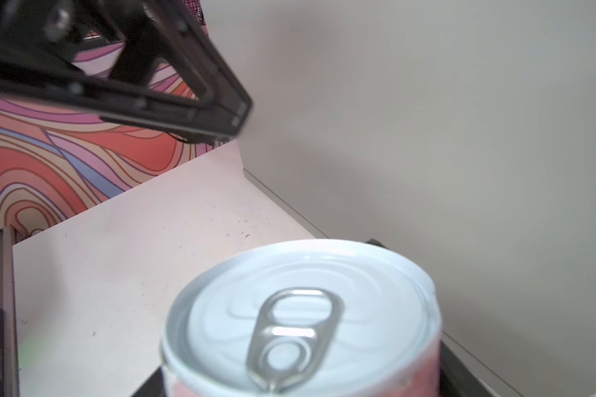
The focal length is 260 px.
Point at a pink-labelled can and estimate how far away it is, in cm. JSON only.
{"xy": [300, 338], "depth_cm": 6.5}
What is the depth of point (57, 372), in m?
0.299
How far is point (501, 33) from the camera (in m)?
0.137
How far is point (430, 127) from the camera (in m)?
0.191
